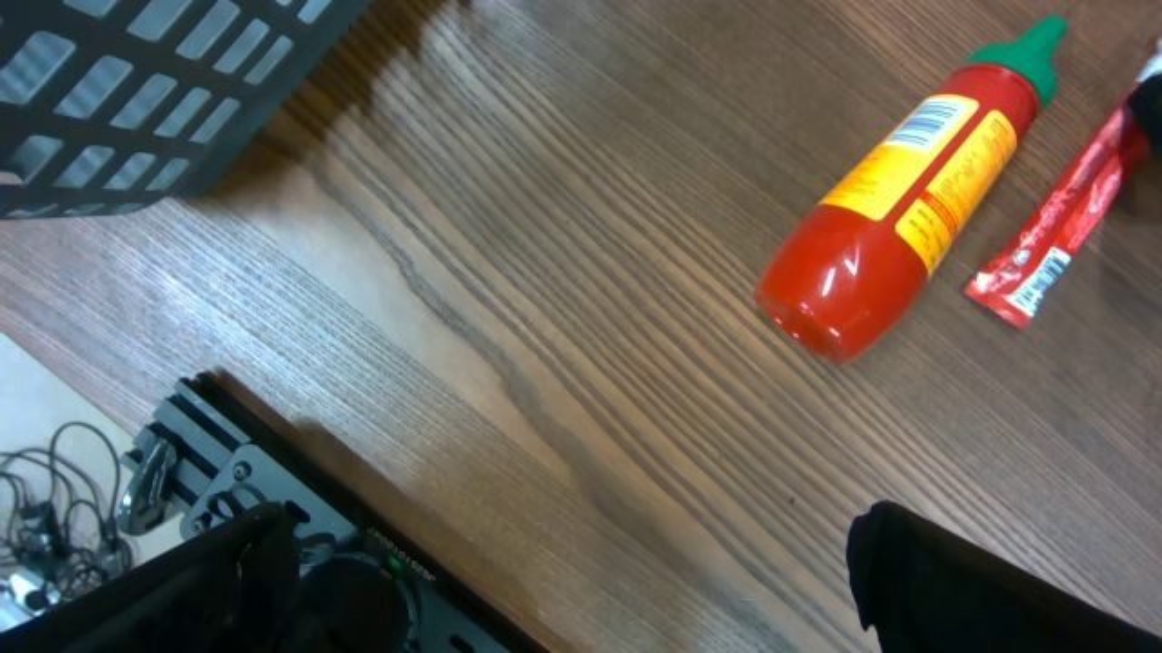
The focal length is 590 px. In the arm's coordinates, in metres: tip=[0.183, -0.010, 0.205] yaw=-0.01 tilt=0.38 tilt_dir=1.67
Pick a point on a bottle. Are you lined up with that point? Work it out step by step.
Bottle: at (854, 265)
Where the gripper would land: (597, 357)
Offset right in the image ≈ 0.110 m
Offset up in the image ≈ 0.049 m
Image right, in the arm's axes = (cos(yaw), sin(yaw)) = (cos(-0.01), sin(-0.01)) = (1.000, -0.010)
Image up, in the arm's axes = (-sin(yaw), cos(yaw)) = (0.010, 1.000)
Move = offset right × image right + offset up × image up = 0.110 × (1.000, -0.010) + 0.049 × (0.010, 1.000) = (0.110, 0.048) m
Target = tip + move = (0.183, -0.010) + (0.110, 0.048) = (0.293, 0.038) m
Distance to move = √(0.110² + 0.048²) = 0.120 m
Lined up (within 0.02 m)? 0.120 ≥ 0.02, so no
